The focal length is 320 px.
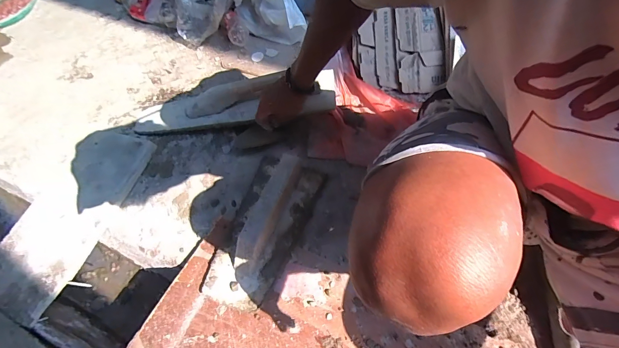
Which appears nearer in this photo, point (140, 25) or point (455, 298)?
point (455, 298)

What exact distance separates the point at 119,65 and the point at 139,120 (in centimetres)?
23.2

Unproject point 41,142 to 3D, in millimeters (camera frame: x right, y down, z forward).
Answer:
(-625, -75, 743)

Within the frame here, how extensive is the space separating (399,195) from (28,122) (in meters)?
0.941

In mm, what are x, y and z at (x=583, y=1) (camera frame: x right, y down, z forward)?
(133, -84, 155)

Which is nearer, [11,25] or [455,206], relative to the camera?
[455,206]

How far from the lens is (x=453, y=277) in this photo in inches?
7.21

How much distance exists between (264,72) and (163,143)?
0.300 meters

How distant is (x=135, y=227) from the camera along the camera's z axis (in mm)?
631

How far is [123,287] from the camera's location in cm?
75.6

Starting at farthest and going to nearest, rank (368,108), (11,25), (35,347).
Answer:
(11,25) > (368,108) > (35,347)

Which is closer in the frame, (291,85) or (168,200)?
(291,85)

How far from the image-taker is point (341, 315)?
509 millimetres

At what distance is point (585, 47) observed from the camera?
0.170m

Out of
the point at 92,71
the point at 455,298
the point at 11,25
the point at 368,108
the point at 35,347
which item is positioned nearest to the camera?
the point at 455,298

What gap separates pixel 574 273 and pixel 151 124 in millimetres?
800

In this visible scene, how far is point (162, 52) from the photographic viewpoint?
0.880 meters

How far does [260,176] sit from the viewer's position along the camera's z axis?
0.669 metres

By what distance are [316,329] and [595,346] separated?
1.097ft

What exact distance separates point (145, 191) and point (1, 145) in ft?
1.301

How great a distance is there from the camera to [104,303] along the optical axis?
2.406 ft

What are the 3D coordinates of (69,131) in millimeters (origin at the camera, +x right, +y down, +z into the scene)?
(-574, -102, 761)

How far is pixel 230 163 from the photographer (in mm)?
694
